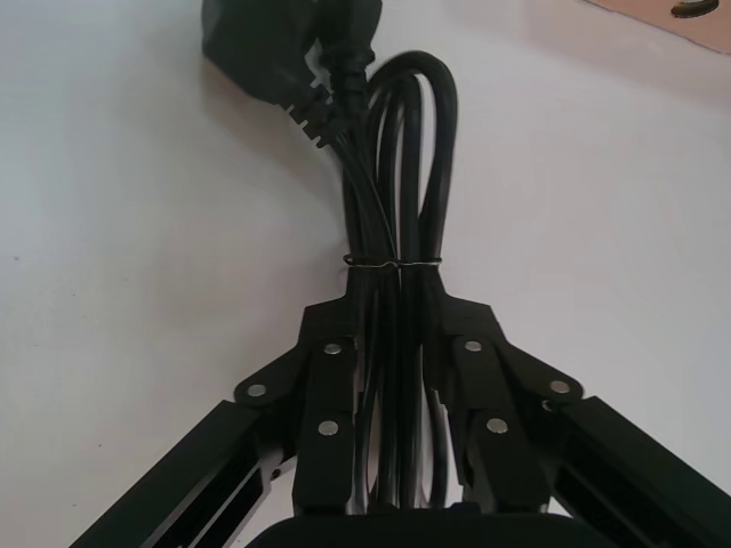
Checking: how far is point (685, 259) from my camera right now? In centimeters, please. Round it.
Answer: 28 centimeters
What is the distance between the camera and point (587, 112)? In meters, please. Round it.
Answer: 0.25 meters
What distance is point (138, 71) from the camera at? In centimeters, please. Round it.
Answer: 16 centimeters
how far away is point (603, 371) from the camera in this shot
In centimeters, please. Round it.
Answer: 25 centimeters
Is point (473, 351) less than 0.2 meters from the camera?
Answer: yes
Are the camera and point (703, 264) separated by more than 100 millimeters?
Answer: yes
